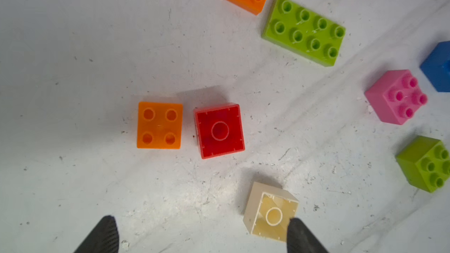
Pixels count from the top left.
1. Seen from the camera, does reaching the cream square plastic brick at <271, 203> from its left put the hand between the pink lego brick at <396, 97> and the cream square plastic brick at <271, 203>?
no
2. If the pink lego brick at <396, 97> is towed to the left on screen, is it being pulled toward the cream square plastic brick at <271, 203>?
yes
